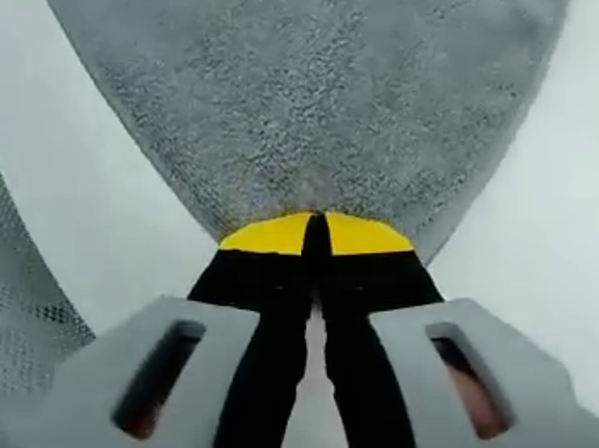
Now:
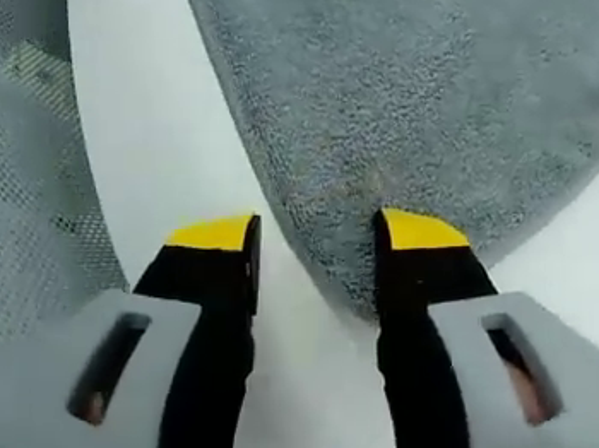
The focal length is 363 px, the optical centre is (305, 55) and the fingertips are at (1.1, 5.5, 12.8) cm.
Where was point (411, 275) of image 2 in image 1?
[349, 281]
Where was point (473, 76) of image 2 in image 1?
[371, 54]
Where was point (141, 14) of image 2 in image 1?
[43, 87]
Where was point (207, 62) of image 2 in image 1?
[115, 118]
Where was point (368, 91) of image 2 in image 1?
[271, 103]
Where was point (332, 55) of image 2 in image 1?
[228, 78]
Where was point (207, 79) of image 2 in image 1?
[120, 135]
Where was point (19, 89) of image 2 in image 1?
out of view
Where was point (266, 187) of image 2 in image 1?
[204, 223]
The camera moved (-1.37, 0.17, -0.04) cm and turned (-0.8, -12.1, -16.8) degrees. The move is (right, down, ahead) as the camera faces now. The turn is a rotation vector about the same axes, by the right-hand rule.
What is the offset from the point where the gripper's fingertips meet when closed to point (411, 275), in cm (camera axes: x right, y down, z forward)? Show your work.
In image 1: (349, 281)
Lens distortion: too large to triangulate
Depth by eye ≈ 7.1 cm
Right of the camera ≈ 2.5 cm
Down from the camera ≈ 5.2 cm
Offset = (right, down, depth) - fingertips = (2.5, 5.2, 7.1) - (1.1, 5.5, 12.8) = (1.4, -0.3, -5.7) cm
Between the fingers? no
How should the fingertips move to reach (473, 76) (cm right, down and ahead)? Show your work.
In image 1: (371, 54)
Lens distortion: too large to triangulate
Depth by eye ≈ 14.1 cm
Right of the camera ≈ 7.0 cm
Down from the camera ≈ 0.9 cm
Offset = (right, down, depth) - fingertips = (7.0, 0.9, 14.1) - (1.1, 5.5, 12.8) = (5.9, -4.6, 1.3) cm
Between the fingers? no
